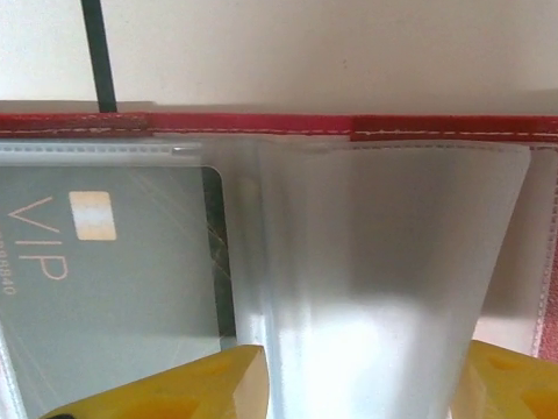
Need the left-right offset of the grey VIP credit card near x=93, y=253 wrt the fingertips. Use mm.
Left: 60 millimeters.

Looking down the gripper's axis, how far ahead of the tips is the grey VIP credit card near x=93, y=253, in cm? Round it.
~2 centimeters.

